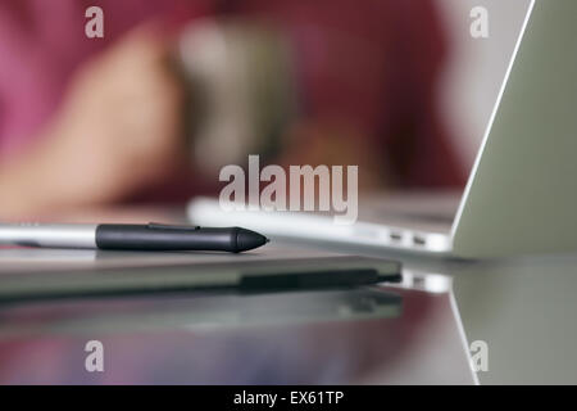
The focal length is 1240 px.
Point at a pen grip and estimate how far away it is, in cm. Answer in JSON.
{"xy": [166, 238], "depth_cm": 44.5}
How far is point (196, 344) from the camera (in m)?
0.381
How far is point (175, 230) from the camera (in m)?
0.447
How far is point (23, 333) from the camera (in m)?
0.384
